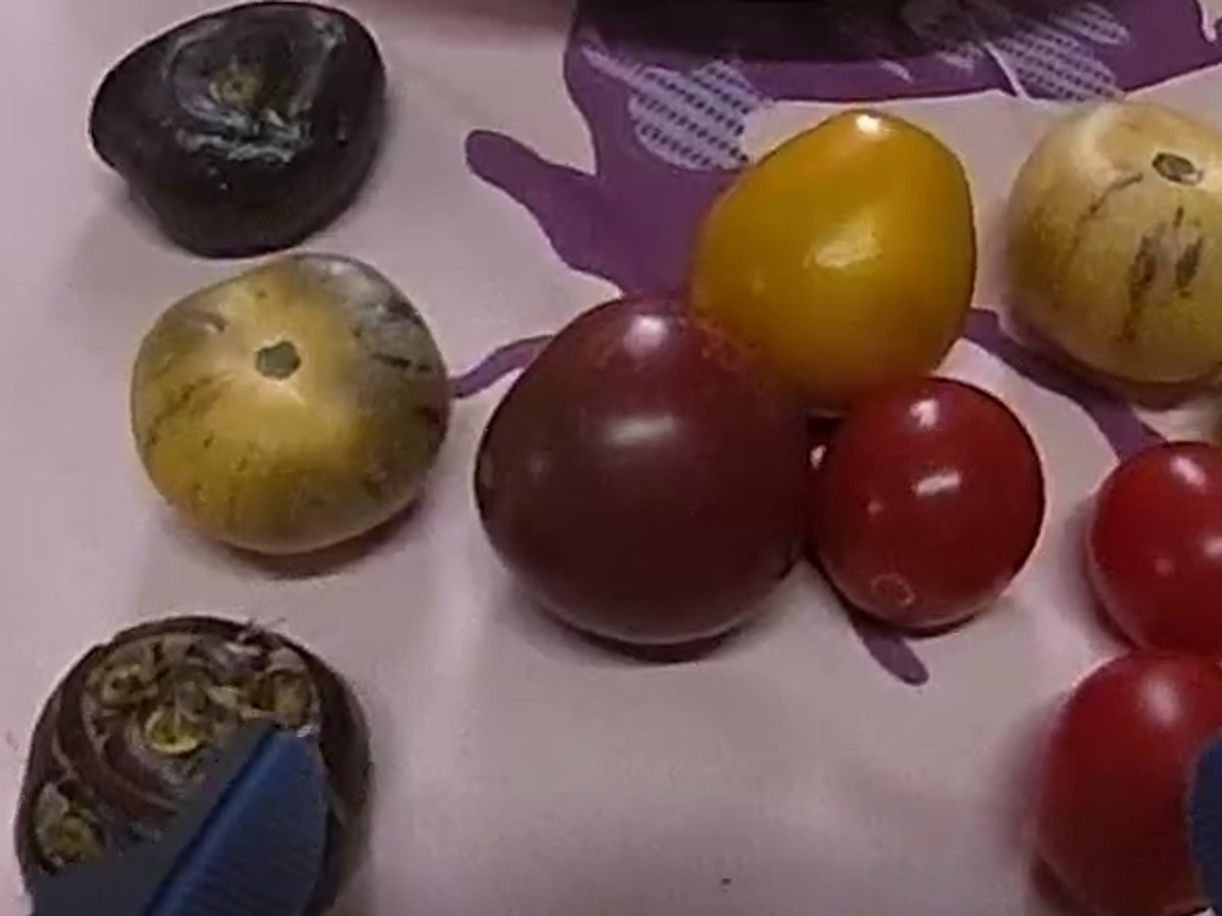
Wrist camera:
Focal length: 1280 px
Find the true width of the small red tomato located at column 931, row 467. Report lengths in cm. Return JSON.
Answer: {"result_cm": 3}
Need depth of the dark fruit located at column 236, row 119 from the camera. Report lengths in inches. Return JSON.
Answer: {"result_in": 7}
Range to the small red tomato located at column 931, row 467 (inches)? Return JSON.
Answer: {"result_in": 6}
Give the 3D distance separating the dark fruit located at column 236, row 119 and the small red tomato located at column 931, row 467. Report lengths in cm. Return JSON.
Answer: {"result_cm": 12}
